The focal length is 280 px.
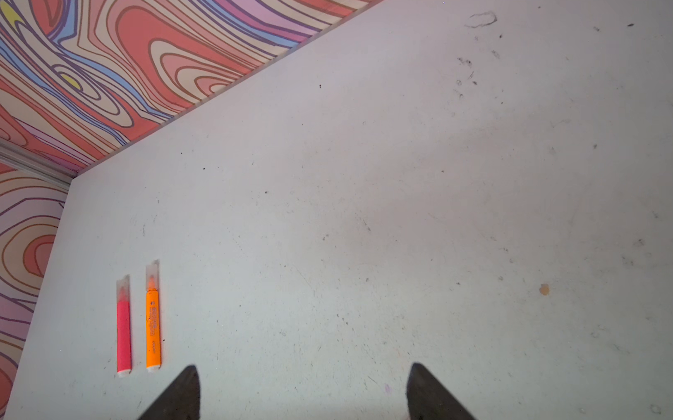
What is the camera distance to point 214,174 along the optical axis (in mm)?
408

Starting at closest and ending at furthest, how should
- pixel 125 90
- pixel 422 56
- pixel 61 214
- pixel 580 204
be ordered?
pixel 580 204 → pixel 422 56 → pixel 125 90 → pixel 61 214

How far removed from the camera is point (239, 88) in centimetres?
46.2

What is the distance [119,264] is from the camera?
1.369 feet

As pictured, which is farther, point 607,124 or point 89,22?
point 89,22

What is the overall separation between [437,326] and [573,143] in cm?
17.9

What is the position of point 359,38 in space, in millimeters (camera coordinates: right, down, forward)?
(28, -221, 399)

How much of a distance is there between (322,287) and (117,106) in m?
0.540

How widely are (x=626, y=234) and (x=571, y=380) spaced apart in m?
0.104

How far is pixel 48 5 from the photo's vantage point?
0.357 m

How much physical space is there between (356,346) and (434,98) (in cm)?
25.4

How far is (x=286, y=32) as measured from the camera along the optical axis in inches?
17.83

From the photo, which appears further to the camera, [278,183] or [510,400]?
[278,183]

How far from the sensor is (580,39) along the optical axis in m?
0.290

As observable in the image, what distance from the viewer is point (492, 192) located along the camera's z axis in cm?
26.6

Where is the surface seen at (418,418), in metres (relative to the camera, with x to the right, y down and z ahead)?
(0.025, 0.060, 0.088)

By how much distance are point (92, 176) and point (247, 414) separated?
24.07 inches

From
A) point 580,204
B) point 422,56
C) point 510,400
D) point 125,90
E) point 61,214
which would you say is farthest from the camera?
point 61,214

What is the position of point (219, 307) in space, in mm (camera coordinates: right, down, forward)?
(-144, 111, 319)

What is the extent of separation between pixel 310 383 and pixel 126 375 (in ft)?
0.897

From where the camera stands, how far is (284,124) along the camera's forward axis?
0.391 m

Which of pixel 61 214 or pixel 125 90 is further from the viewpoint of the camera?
pixel 61 214

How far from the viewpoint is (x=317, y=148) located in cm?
35.4
